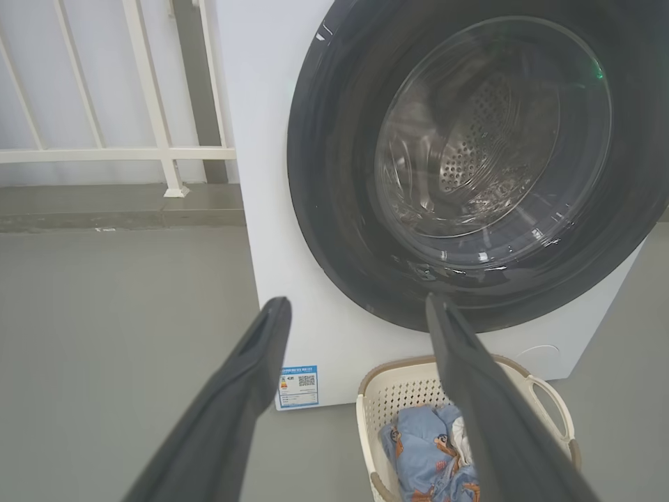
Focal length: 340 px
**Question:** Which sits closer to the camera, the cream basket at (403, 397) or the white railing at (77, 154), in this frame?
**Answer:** the cream basket

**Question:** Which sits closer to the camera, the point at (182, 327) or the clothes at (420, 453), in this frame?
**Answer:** the clothes at (420, 453)

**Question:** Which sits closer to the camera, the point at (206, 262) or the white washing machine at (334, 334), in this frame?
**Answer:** the white washing machine at (334, 334)

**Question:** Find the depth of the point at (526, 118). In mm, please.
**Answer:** 409 mm

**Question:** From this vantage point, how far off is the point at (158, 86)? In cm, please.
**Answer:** 100 cm

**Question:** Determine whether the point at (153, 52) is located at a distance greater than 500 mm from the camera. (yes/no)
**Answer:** yes

